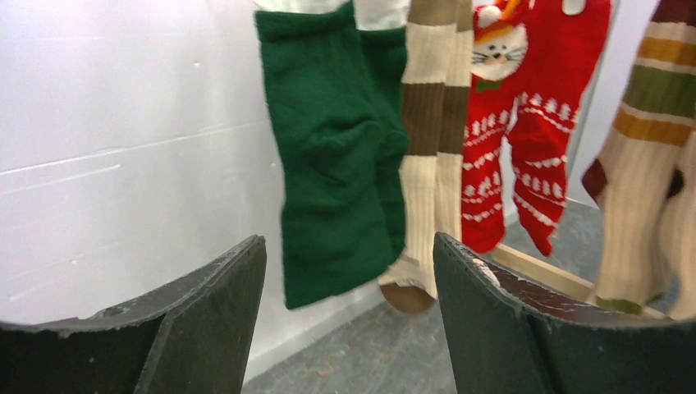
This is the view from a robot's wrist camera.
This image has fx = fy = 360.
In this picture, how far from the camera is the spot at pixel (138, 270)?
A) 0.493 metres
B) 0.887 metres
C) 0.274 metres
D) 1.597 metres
C)

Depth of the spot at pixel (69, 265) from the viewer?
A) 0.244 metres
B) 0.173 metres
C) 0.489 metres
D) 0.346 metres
A)

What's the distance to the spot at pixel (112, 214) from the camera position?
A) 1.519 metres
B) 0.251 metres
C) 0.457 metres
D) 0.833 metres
B)

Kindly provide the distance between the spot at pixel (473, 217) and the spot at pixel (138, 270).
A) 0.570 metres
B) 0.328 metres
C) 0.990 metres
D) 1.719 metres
B)

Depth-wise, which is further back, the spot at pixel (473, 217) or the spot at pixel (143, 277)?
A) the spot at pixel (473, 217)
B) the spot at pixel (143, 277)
A)

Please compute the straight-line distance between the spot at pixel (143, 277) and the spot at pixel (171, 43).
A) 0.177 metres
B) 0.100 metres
A)

